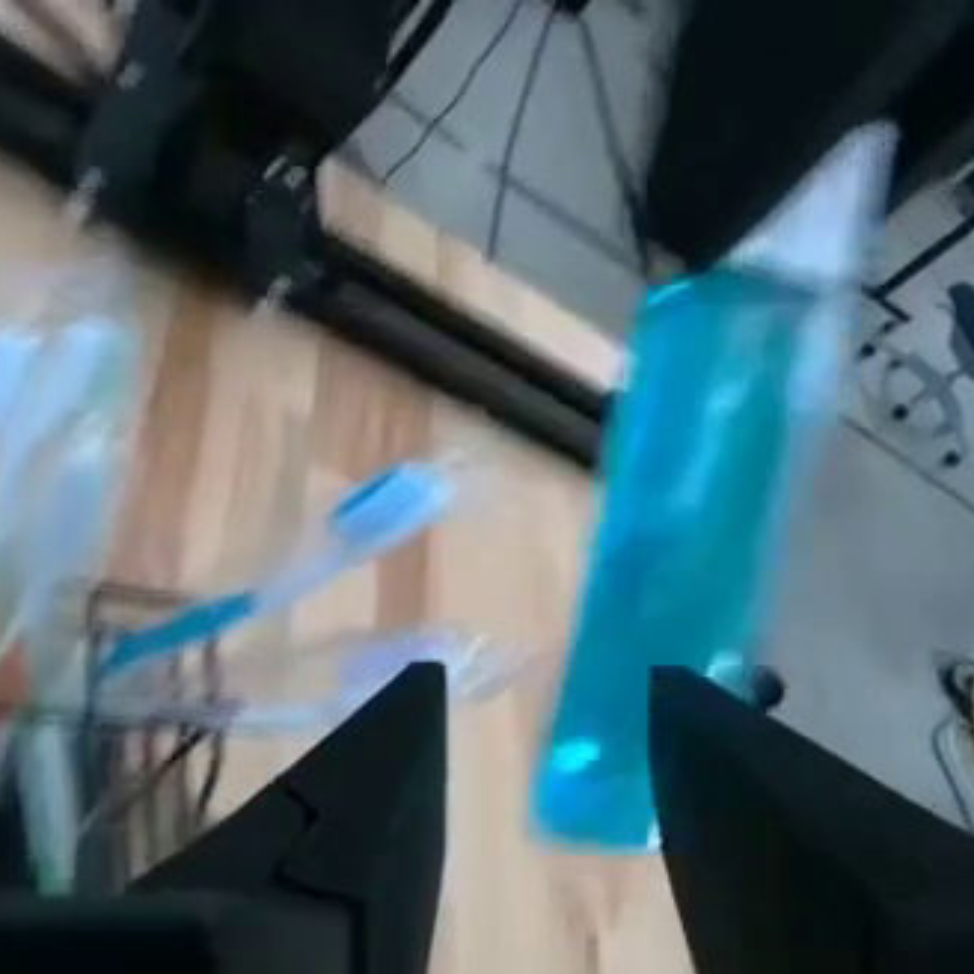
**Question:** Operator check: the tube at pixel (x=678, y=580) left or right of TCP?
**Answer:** Right.

